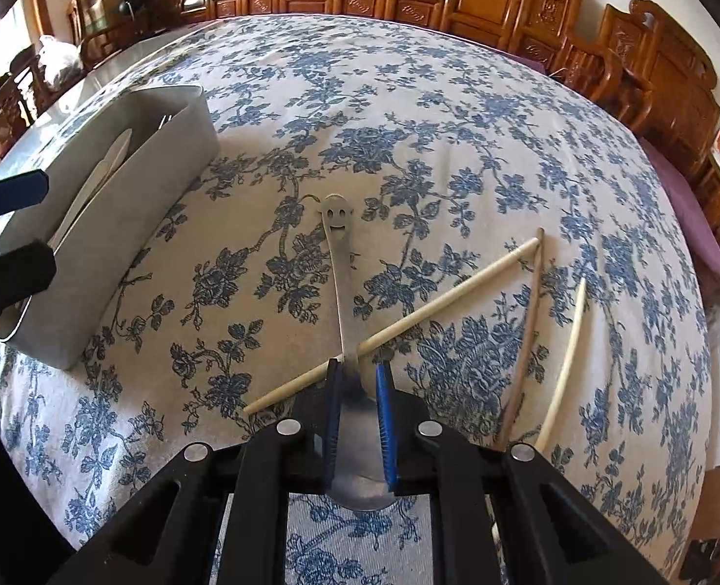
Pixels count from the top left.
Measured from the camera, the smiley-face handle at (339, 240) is 16cm away.
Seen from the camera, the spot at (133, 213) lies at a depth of 13cm.
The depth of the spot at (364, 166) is 19cm.
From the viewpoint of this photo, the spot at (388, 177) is 19cm away.
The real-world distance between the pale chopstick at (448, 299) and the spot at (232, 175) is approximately 16cm.
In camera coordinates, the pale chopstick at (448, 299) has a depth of 15cm.
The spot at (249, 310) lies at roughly 14cm from the camera.
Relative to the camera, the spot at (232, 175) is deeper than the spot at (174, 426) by 7cm.
